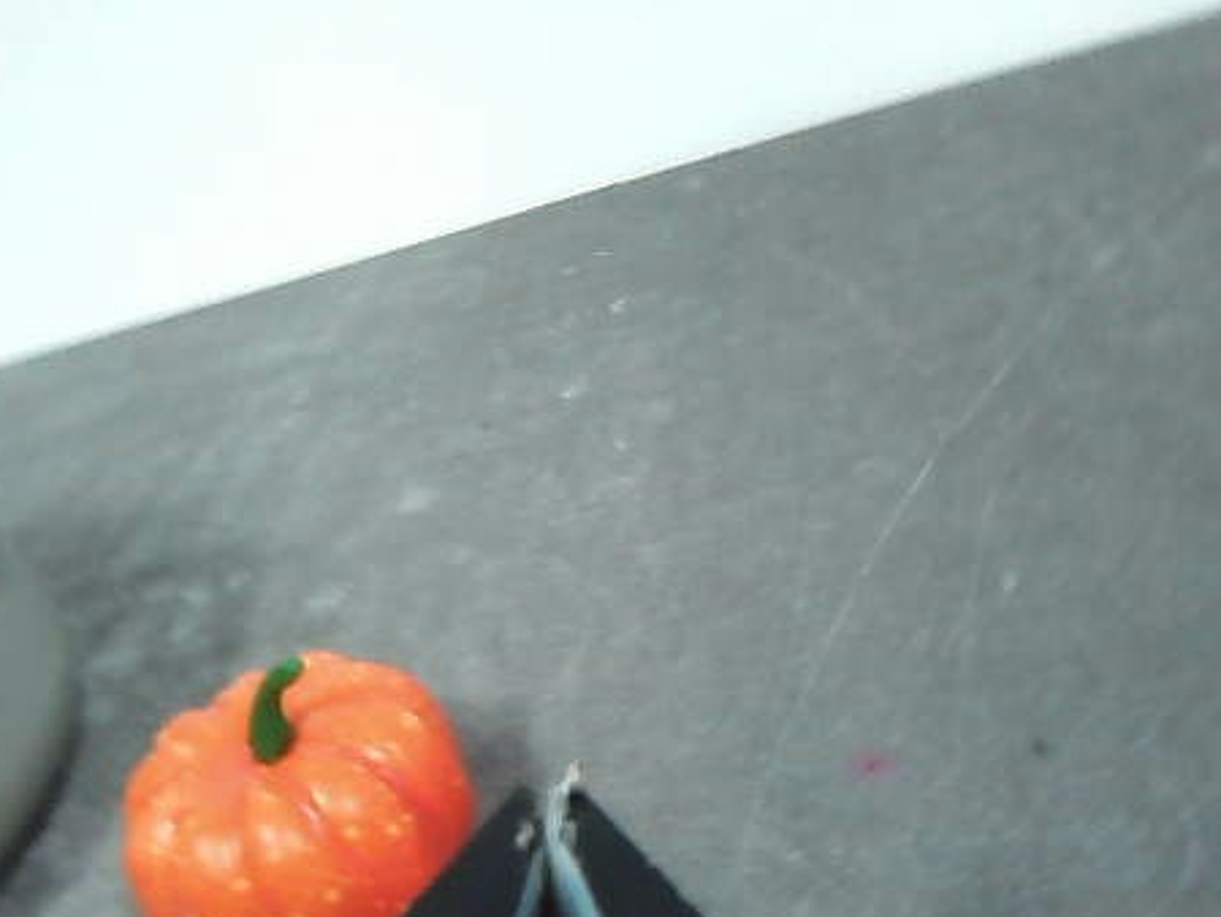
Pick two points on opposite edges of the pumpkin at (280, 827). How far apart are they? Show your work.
True size ~ 8.2 cm
Edges: (141, 915), (449, 722)
Apparent size = sqrt((449 - 141)**2 + (915 - 722)**2) = 363 px
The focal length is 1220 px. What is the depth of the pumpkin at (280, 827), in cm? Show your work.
Distance from the camera = focal length * true size / apparent size = 1220 * 8.2 / 363 = 27.6 cm
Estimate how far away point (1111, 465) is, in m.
0.353
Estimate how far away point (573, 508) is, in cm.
43.6
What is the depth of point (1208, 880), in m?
0.238
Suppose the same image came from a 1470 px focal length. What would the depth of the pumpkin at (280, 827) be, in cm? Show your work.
Distance from the camera = focal length * true size / apparent size = 1470 * 8.2 / 363 = 33.2 cm
